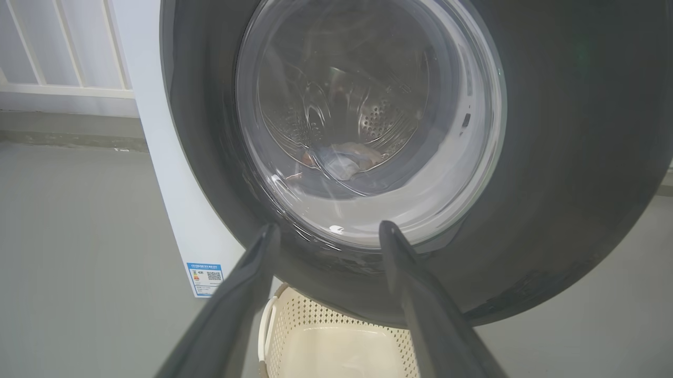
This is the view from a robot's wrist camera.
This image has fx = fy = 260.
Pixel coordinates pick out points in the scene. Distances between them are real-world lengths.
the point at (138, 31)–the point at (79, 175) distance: 89 centimetres
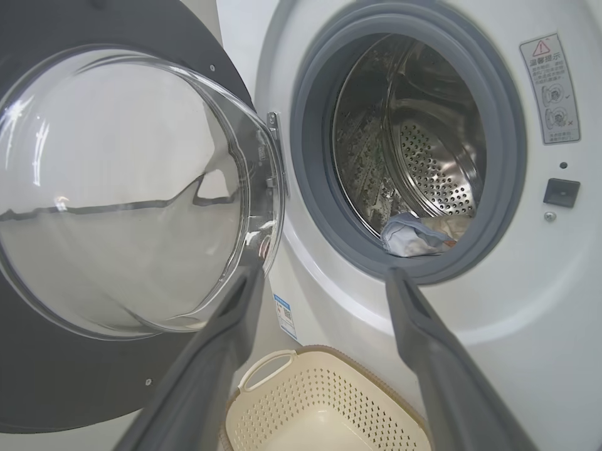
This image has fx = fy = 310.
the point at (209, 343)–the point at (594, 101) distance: 30 centimetres
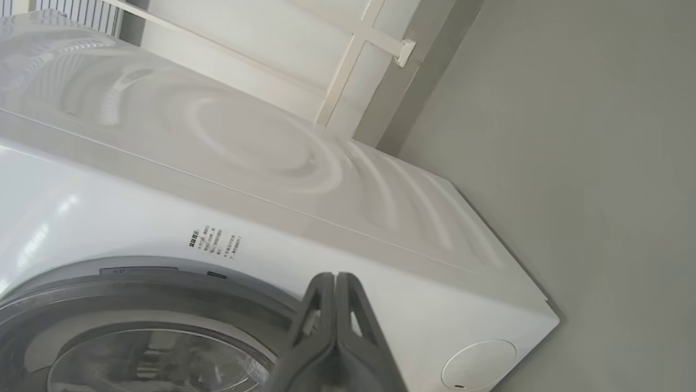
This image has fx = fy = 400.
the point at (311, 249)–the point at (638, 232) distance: 42 centimetres
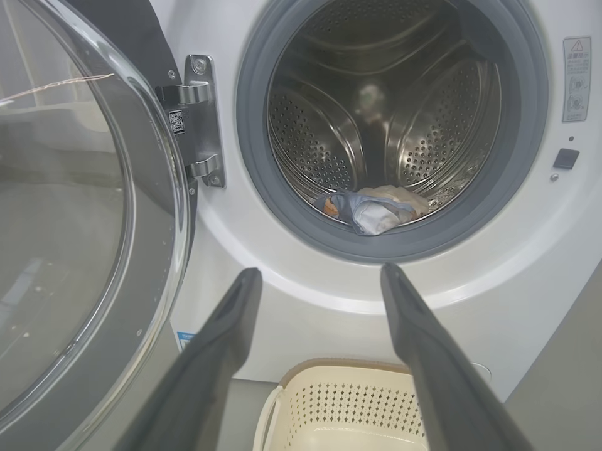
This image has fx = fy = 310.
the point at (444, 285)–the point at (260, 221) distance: 28 centimetres
